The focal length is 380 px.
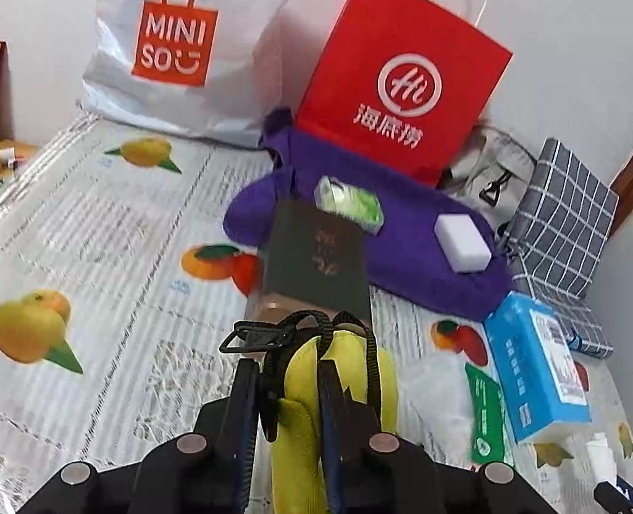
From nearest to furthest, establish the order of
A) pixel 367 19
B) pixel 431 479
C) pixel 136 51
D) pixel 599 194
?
pixel 431 479
pixel 136 51
pixel 367 19
pixel 599 194

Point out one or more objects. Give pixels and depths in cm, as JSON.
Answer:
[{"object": "green packet", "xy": [349, 202], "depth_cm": 41.9}, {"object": "purple cloth bag", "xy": [420, 240], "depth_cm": 47.9}, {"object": "fruit-print tablecloth", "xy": [55, 279], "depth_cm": 23.2}]

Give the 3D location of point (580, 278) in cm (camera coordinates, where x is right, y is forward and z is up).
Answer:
(49.6, 58.4, -3.3)

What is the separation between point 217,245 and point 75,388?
0.579 feet

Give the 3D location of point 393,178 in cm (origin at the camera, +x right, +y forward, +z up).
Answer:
(10.9, 52.1, 11.1)

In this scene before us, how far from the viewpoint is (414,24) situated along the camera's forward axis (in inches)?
15.48

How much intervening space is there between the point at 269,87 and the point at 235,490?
17.43 inches

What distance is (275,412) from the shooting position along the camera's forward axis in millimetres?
113

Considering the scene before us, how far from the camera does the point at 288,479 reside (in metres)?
0.103

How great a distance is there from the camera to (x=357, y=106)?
0.469 m

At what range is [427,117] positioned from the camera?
47.4 centimetres

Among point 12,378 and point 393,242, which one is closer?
point 12,378

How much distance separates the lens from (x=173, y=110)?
1.271ft

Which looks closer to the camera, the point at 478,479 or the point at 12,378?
the point at 478,479

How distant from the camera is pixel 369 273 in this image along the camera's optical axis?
0.363 m

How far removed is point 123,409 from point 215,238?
0.584 ft

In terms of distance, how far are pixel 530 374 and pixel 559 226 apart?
0.311 m

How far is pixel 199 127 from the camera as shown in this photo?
41.0 cm
